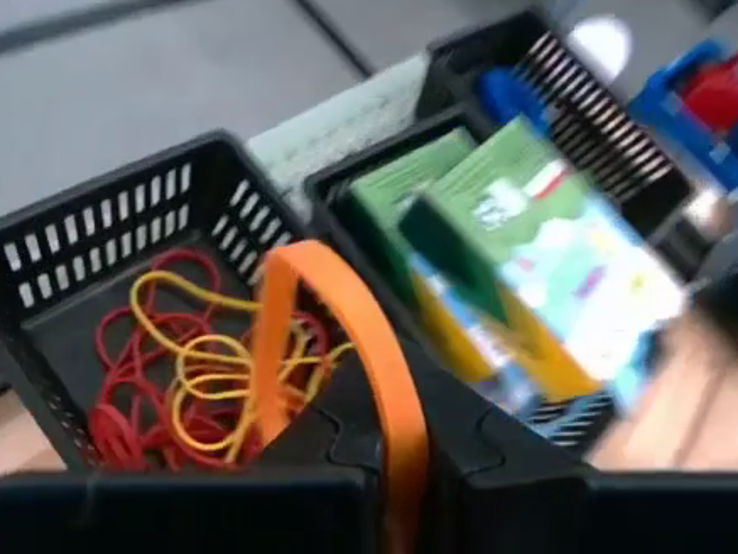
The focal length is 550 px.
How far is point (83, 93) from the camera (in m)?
1.406
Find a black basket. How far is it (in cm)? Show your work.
Pixel: (36, 272)
Edges: (1, 367), (268, 184)
Apparent span = sqrt((268 - 1)^2 + (367 - 184)^2) = 324 px
Physical span ≈ 11.0 cm
Distance from the camera = focal length * physical span / apparent span = 550 * 11.0 / 324 = 18.7 cm
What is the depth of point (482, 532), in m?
0.054
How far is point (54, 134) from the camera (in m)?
1.328
